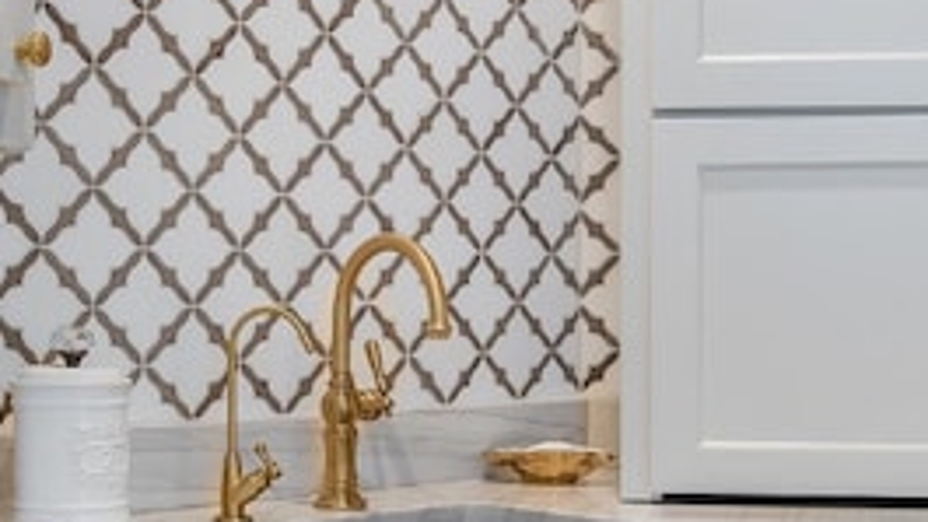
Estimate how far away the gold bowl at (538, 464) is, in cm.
264.2
